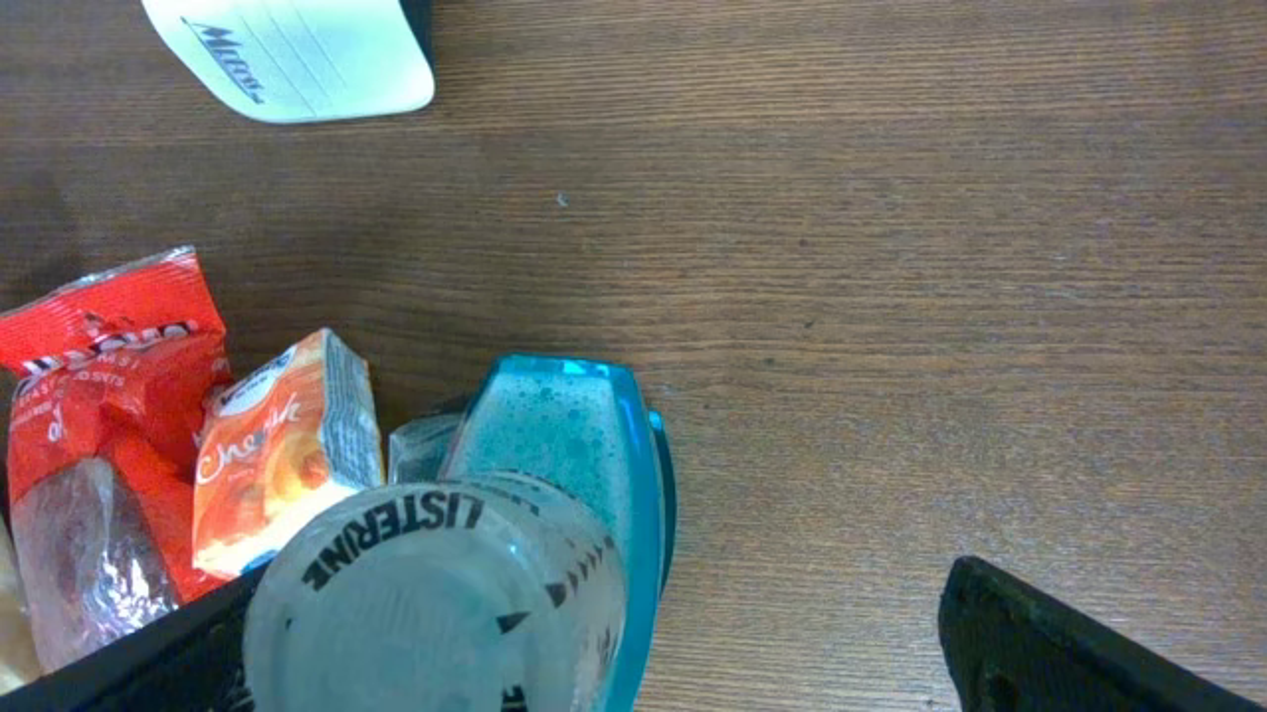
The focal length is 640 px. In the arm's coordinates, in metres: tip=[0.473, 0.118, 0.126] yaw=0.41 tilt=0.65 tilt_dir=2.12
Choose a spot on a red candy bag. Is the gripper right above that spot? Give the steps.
Red candy bag: pixel (121, 471)
Spot straight below the gripper: (626, 589)
Offset right in the image ≈ -0.166 m
Offset up in the image ≈ 0.019 m
Image right, in the arm's axes = (cos(yaw), sin(yaw)) = (cos(0.41), sin(0.41)) = (0.917, 0.399)
Image up, in the arm's axes = (-sin(yaw), cos(yaw)) = (-0.399, 0.917)
Move = offset right * image right + offset up * image up = -0.166 * (0.917, 0.399) + 0.019 * (-0.399, 0.917) = (-0.160, -0.049) m
Goal = tip + move = (0.473, 0.118) + (-0.160, -0.049) = (0.313, 0.069) m
Distance to move = sqrt((-0.160)^2 + (-0.049)^2) = 0.167 m
Lined up (within 0.02 m)? 0.167 >= 0.02, so no
